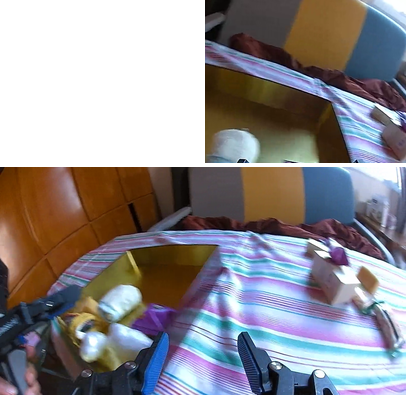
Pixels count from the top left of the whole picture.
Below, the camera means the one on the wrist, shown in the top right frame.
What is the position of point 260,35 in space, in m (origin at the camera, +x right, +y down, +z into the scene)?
(-0.244, -0.260, 0.997)

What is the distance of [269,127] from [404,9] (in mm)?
1568

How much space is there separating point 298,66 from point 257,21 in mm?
513

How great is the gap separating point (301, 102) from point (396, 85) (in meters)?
1.00

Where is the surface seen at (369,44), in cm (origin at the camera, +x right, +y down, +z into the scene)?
(38.9, -23.7, 109.1)

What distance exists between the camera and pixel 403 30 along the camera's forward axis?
44.85 inches

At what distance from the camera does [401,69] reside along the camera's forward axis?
152.3 centimetres

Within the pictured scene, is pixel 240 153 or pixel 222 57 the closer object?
pixel 240 153

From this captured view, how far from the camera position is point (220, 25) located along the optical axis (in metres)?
0.95

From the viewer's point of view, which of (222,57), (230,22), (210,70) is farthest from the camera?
(230,22)

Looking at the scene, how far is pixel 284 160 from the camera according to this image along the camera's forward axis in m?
0.25

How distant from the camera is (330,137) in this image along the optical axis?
298 mm

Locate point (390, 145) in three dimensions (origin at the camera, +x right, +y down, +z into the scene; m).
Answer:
(0.211, 0.149, 0.406)

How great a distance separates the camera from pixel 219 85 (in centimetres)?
32.3

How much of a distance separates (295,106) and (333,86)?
10.66 inches

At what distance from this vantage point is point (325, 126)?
334mm

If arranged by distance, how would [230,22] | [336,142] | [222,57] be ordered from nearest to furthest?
1. [336,142]
2. [222,57]
3. [230,22]

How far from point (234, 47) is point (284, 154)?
1.400 feet

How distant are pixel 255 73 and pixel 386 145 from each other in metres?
0.36

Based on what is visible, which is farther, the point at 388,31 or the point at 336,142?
the point at 388,31

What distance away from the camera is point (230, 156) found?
0.16 m

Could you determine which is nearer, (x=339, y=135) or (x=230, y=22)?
(x=339, y=135)

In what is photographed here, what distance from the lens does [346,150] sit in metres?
0.24
